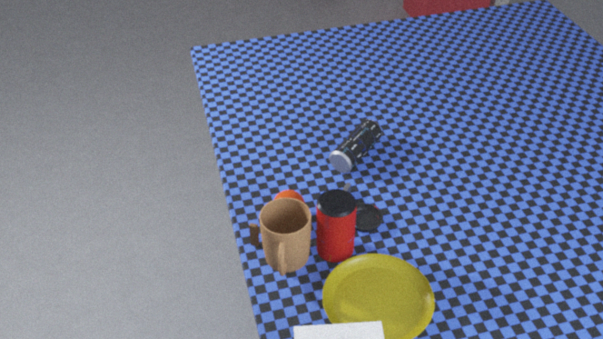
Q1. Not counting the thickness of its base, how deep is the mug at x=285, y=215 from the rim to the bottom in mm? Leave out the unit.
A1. 97

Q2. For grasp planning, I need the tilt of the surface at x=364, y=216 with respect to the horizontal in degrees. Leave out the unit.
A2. 0

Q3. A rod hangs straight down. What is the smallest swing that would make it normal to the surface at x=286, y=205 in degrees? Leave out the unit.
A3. 90

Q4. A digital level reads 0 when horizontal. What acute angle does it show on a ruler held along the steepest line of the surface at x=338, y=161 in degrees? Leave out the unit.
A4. 90

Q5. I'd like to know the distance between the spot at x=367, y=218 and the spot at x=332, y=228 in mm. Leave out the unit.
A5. 152

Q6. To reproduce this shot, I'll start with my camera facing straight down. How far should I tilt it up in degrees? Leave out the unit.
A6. 48

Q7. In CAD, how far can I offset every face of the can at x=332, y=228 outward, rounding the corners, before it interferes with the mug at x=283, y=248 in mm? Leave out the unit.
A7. 10

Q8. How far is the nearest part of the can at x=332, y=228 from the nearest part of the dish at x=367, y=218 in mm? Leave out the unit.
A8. 22

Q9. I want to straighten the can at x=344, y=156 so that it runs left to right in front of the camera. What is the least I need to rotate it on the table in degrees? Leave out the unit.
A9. 55

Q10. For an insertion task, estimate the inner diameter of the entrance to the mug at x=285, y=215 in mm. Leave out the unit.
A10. 81

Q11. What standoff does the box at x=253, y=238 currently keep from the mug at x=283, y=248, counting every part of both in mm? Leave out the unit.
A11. 14

